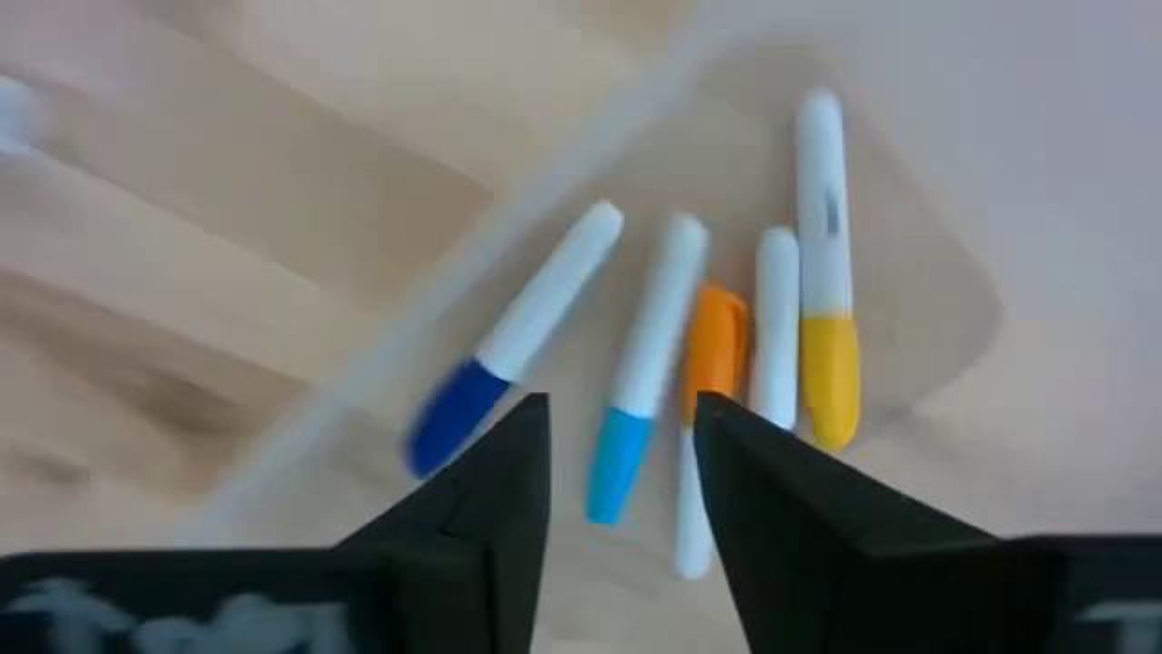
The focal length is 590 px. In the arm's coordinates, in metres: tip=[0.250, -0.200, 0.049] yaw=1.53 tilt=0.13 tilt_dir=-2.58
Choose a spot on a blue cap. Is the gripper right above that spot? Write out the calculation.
Blue cap: at (623, 438)
Going straight down, the gripper lands at: (630, 352)
Error right in the picture: about -0.001 m
Error up in the picture: about -0.024 m
Picture right, in the arm's axes = (cos(yaw), sin(yaw)) = (cos(1.53), sin(1.53)) = (0.041, 0.999)
Picture up, in the arm's axes = (-sin(yaw), cos(yaw)) = (-0.999, 0.041)
Move = error right * picture right + error up * picture up = -0.001 * (0.041, 0.999) + (-0.024) * (-0.999, 0.041) = (0.024, -0.002) m
Goal = tip + move = (0.250, -0.200) + (0.024, -0.002) = (0.274, -0.202) m
Length of the move = sqrt(0.024^2 + (-0.002)^2) = 0.024 m
Lined up (within 0.02 m)? 0.024 >= 0.02, so no
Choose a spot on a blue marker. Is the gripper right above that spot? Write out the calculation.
Blue marker: at (482, 378)
Going straight down, the gripper lands at: (630, 352)
Error right in the picture: about -0.038 m
Error up in the picture: about -0.008 m
Picture right, in the arm's axes = (cos(yaw), sin(yaw)) = (cos(1.53), sin(1.53)) = (0.041, 0.999)
Picture up, in the arm's axes = (-sin(yaw), cos(yaw)) = (-0.999, 0.041)
Move = error right * picture right + error up * picture up = -0.038 * (0.041, 0.999) + (-0.008) * (-0.999, 0.041) = (0.006, -0.038) m
Goal = tip + move = (0.250, -0.200) + (0.006, -0.038) = (0.256, -0.238) m
Length of the move = sqrt(0.006^2 + (-0.038)^2) = 0.038 m
Lined up (within 0.02 m)? 0.038 >= 0.02, so no
